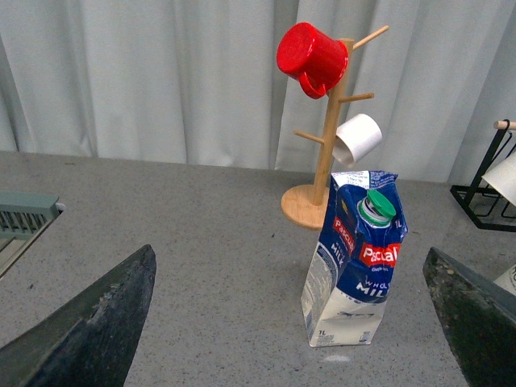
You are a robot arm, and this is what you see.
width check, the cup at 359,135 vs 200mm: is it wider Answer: No.
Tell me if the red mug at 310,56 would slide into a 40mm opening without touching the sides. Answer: No.
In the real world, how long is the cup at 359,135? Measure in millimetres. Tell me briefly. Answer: It's 86mm long.
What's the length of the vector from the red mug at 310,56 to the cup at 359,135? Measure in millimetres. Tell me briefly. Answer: approx 170mm
